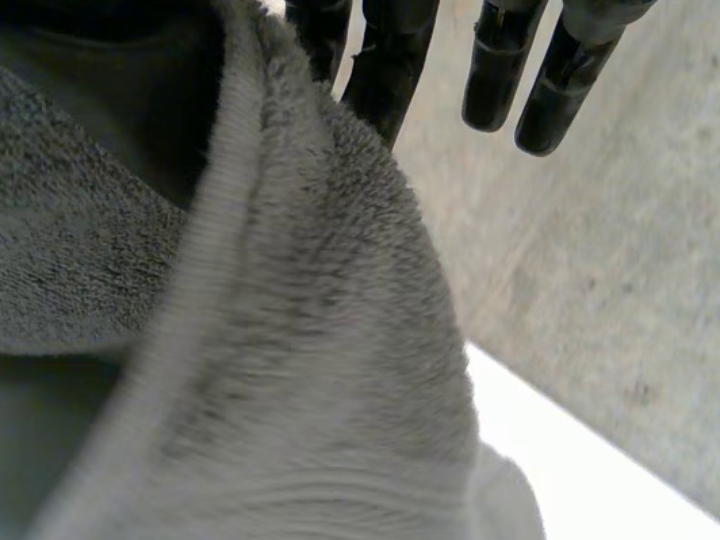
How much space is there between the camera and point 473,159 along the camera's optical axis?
2.463ft

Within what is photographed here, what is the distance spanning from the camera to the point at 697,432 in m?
0.60

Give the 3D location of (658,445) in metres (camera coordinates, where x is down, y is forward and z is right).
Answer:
(0.201, 0.624, 0.339)

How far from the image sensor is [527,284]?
0.71 m

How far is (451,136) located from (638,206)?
0.857 ft

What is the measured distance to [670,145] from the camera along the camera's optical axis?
2.038 feet

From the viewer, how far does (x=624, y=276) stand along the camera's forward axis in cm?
64.5

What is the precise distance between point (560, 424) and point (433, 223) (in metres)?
0.32

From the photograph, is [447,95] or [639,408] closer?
[639,408]

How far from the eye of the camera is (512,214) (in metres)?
0.72

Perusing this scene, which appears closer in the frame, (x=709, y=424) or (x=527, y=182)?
(x=709, y=424)

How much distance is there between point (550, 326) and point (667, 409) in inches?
6.08

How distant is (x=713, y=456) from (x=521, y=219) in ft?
1.11

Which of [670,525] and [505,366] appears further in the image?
[505,366]

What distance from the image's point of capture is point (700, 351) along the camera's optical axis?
60.4cm

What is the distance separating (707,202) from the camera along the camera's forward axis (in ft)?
1.98

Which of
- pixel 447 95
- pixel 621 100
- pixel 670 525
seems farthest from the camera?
pixel 447 95

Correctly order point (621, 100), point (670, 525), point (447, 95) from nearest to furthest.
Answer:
point (670, 525) < point (621, 100) < point (447, 95)

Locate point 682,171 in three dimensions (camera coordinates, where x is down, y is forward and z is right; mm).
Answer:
(-111, 615, 362)

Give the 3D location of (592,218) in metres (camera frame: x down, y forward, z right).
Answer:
(-0.063, 0.666, 0.283)

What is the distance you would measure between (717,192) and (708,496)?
0.33 metres

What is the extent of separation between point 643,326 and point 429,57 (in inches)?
18.35

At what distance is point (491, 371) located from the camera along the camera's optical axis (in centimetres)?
68.6
